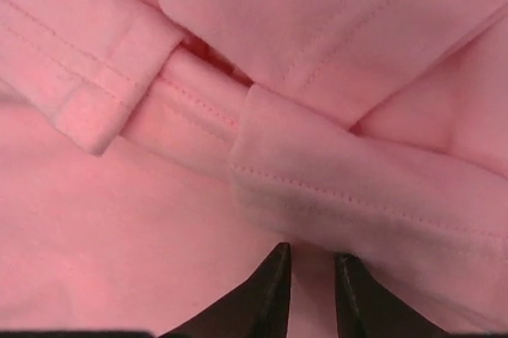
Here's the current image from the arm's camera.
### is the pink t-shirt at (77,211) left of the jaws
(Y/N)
Y.

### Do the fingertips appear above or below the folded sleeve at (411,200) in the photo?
Below.

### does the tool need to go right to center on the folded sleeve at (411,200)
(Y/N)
Y.

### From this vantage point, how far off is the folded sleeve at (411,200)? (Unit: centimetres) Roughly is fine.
12 centimetres.

